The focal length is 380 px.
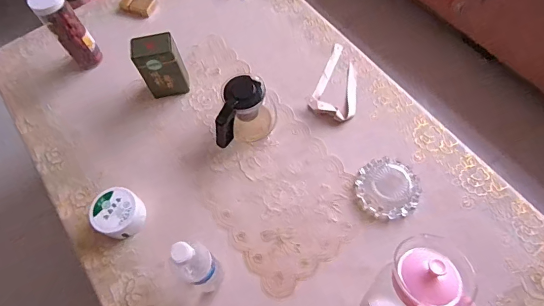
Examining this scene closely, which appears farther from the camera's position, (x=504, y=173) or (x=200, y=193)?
(x=504, y=173)

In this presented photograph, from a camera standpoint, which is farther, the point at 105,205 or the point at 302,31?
the point at 302,31

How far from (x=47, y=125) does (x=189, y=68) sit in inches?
13.98

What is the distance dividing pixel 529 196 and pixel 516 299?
74.3 cm

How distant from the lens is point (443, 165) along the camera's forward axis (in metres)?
0.793

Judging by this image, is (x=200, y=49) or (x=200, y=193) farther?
(x=200, y=49)

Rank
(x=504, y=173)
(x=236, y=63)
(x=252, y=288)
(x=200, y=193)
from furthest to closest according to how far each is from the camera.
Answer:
(x=504, y=173) > (x=236, y=63) > (x=200, y=193) > (x=252, y=288)

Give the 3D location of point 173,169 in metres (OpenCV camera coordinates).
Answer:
(-0.215, 0.036, 0.831)

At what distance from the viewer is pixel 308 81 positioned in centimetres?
89.7

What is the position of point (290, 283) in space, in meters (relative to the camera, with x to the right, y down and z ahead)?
(0.035, 0.244, 0.707)

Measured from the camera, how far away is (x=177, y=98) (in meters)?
0.913

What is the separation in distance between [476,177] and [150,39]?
0.738 meters

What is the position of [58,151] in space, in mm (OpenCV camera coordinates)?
(-482, -4, 863)

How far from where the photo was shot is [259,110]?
2.769ft

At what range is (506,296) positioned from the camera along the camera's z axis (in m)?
0.676

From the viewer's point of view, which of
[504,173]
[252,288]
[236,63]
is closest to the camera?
[252,288]

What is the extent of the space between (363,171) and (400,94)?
223 mm

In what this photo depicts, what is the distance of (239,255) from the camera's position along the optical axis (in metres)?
0.736

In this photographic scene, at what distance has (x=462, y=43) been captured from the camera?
1.533 metres

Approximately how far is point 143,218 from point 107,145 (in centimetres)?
21.9

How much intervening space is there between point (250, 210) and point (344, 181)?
0.206m

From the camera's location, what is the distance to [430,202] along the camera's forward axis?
750mm

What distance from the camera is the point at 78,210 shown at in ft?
2.597
